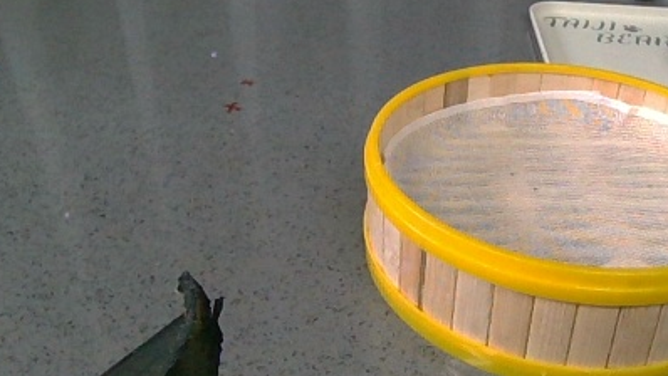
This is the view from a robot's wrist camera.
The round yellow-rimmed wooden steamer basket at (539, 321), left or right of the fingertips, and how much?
3.7 cm to the right, roughly.

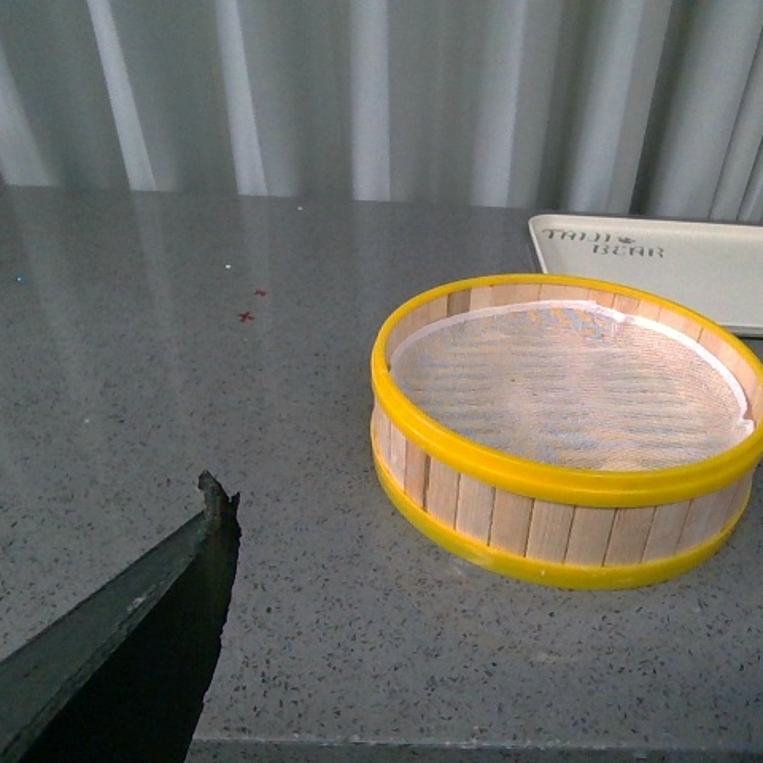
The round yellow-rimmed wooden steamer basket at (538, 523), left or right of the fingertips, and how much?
3.5 cm to the right, roughly.

